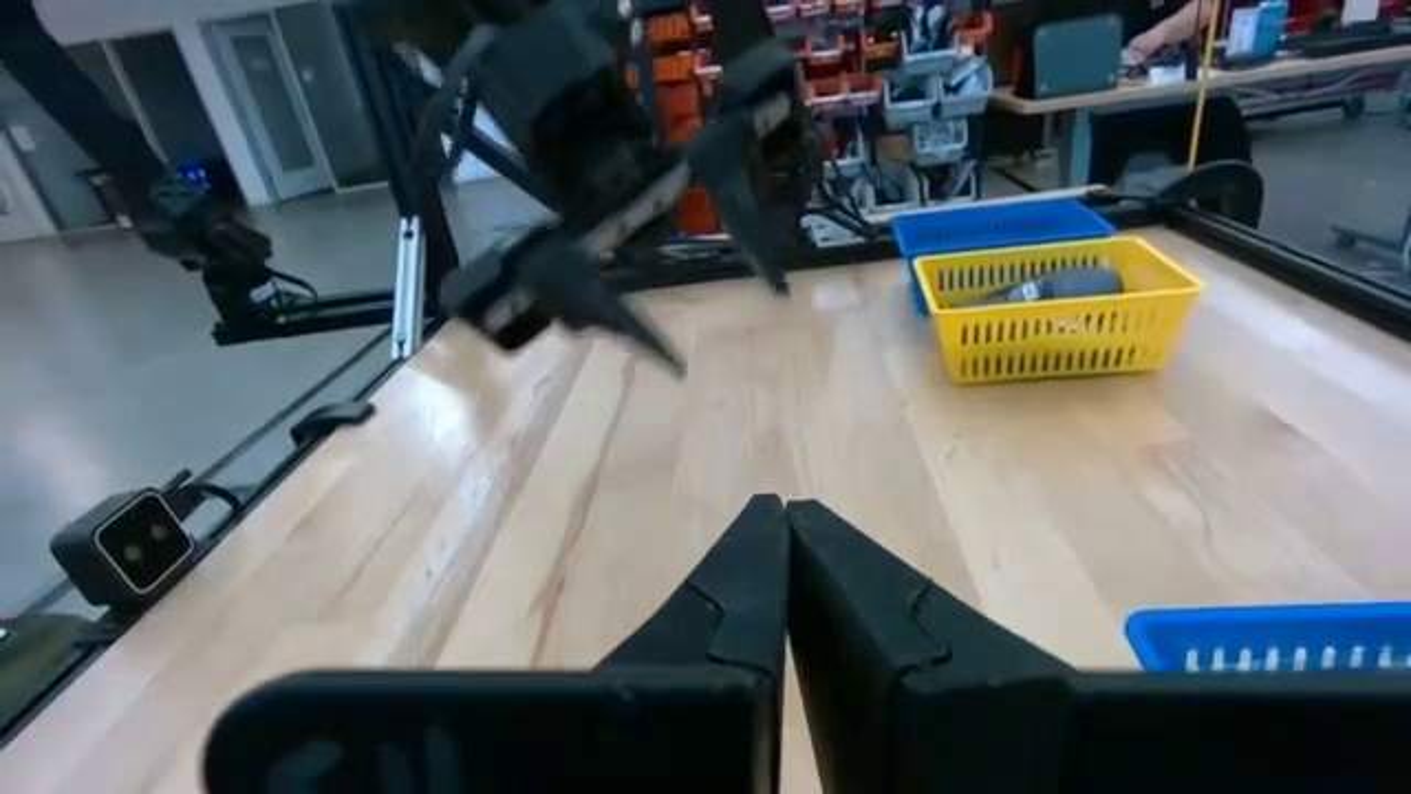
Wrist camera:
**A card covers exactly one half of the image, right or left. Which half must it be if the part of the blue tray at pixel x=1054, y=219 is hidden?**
right

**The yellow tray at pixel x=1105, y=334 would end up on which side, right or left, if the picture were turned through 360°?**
right

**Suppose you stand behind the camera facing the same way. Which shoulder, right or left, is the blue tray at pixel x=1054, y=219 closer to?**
right

